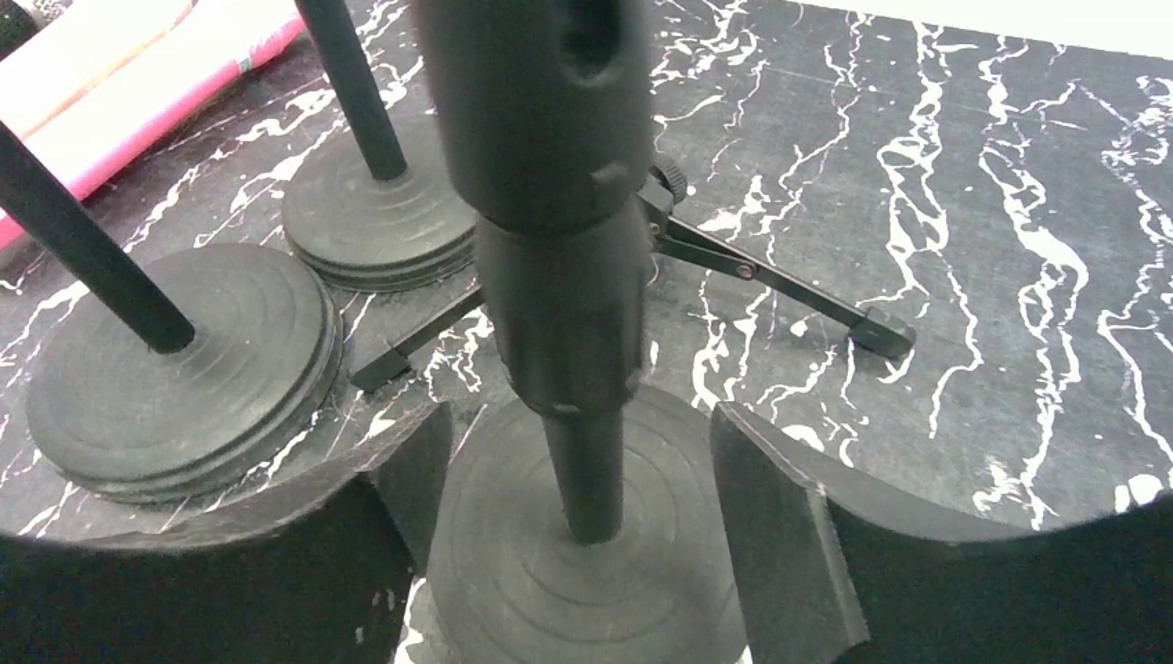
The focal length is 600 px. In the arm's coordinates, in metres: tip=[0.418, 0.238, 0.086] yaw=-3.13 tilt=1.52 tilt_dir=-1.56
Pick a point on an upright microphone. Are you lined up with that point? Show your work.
Upright microphone: at (537, 111)
Spot straight below the gripper: (592, 514)
Error right in the picture ≈ 0.002 m
Error up in the picture ≈ -0.024 m (measured in the arm's xy plane; from this camera angle, the point appears above the landing spot)
Picture right, in the arm's axes = (cos(yaw), sin(yaw)) = (cos(-3.13), sin(-3.13)) = (-1.000, -0.012)
Picture up, in the arm's axes = (-sin(yaw), cos(yaw)) = (0.012, -1.000)
Move = error right · picture right + error up · picture up = 0.002 · (-1.000, -0.012) + (-0.024) · (0.012, -1.000) = (-0.002, 0.024) m
New position = tip + move = (0.418, 0.238) + (-0.002, 0.024) = (0.416, 0.262) m
Distance to move = √((-0.002)² + 0.024²) = 0.024 m
Lined up (within 0.02 m)? 0.024 ≥ 0.02, so no
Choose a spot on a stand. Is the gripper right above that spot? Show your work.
Stand: at (592, 477)
Spot straight below the gripper: (592, 514)
Error right in the picture ≈ 0.003 m
Error up in the picture ≈ -0.018 m (measured in the arm's xy plane; from this camera angle, the point appears above the landing spot)
Picture right, in the arm's axes = (cos(yaw), sin(yaw)) = (cos(-3.13), sin(-3.13)) = (-1.000, -0.012)
Picture up, in the arm's axes = (-sin(yaw), cos(yaw)) = (0.012, -1.000)
Move = error right · picture right + error up · picture up = 0.003 · (-1.000, -0.012) + (-0.018) · (0.012, -1.000) = (-0.003, 0.018) m
New position = tip + move = (0.418, 0.238) + (-0.003, 0.018) = (0.415, 0.256) m
Distance to move = √((-0.003)² + 0.018²) = 0.018 m
Lined up (within 0.02 m)? 0.018 < 0.02, so yes
